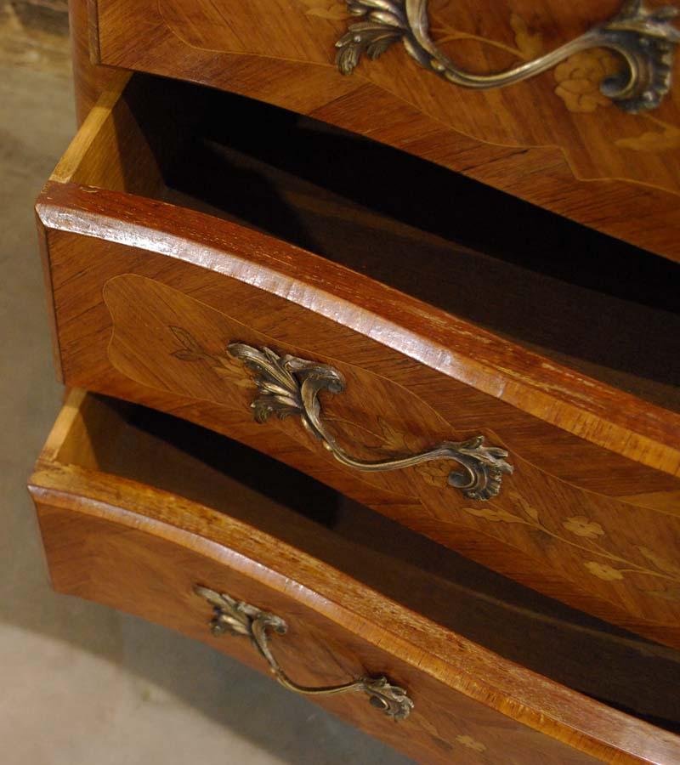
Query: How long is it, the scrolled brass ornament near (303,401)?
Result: Roughly 5.3 in at its longest.
